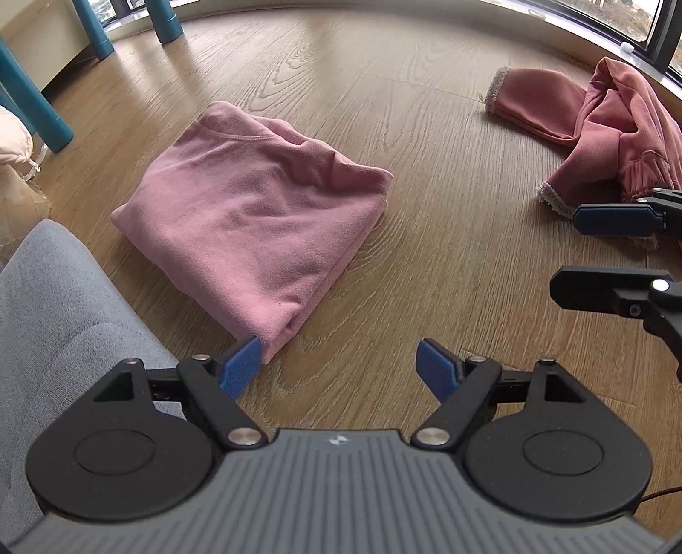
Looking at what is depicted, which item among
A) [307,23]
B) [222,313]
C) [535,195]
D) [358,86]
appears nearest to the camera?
[222,313]

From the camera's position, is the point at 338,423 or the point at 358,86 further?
the point at 358,86

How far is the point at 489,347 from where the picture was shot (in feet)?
0.770

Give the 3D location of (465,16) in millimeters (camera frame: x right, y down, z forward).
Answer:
(249, -512, 453)

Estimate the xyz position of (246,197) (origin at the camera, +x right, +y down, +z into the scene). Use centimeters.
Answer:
(-8.4, -6.3, 26.5)

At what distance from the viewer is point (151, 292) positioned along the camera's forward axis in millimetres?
284

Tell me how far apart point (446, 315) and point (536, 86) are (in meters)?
0.337

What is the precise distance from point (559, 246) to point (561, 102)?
22.2 cm

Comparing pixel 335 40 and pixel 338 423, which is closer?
pixel 338 423

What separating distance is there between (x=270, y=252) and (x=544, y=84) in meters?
0.412

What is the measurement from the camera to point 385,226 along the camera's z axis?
0.289m

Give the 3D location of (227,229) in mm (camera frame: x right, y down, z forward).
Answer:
(-95, -33, 251)

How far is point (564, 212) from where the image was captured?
0.269 metres

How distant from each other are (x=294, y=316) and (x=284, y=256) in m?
0.048

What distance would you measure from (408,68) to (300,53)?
191mm

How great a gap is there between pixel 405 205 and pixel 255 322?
17.6 cm

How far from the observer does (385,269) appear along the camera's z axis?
0.272 metres

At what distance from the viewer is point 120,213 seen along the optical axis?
0.281 meters

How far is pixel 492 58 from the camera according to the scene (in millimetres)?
410

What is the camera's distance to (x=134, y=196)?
27.7 centimetres

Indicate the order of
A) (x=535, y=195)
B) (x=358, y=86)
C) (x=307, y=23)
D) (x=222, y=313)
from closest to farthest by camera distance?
1. (x=222, y=313)
2. (x=535, y=195)
3. (x=358, y=86)
4. (x=307, y=23)

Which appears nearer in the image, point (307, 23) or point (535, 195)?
point (535, 195)

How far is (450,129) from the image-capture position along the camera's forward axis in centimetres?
33.7
